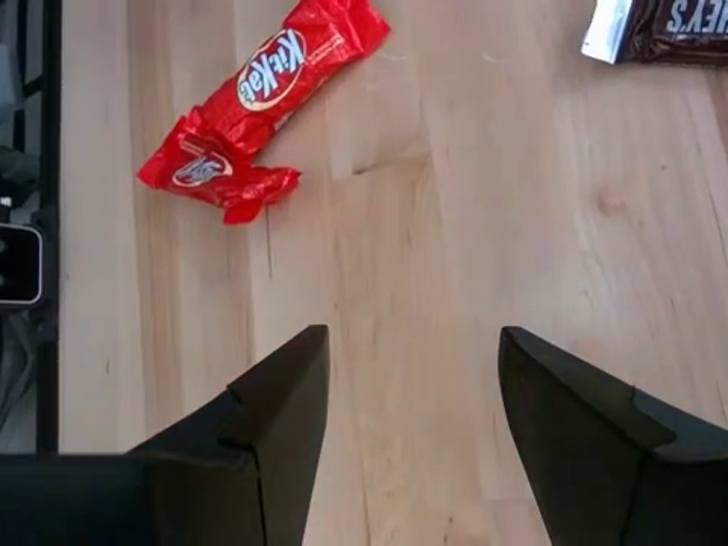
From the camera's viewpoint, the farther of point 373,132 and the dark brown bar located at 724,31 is point 373,132.
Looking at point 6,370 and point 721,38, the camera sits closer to point 721,38.
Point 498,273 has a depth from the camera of 16 cm.
